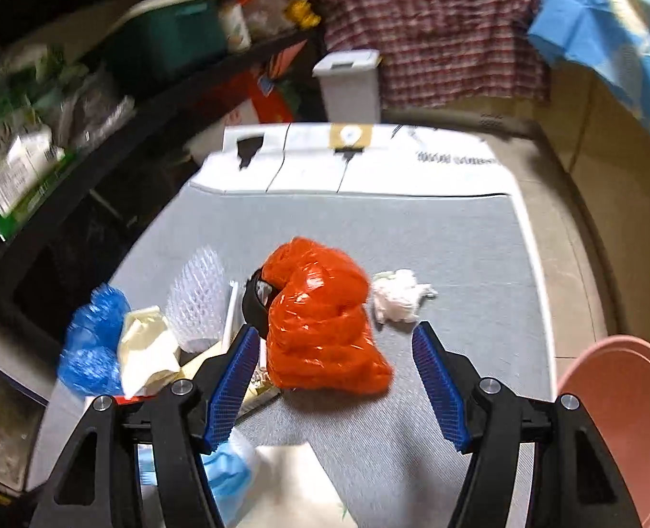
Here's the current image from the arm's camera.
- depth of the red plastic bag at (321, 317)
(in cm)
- 14.6 centimeters.
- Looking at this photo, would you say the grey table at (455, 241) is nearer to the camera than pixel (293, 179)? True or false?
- True.
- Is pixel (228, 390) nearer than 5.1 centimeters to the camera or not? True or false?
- False.
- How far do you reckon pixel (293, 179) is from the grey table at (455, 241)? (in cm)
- 22.0 centimeters.
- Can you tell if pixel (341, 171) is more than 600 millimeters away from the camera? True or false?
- False.
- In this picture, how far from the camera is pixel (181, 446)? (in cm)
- 5.3 centimeters.
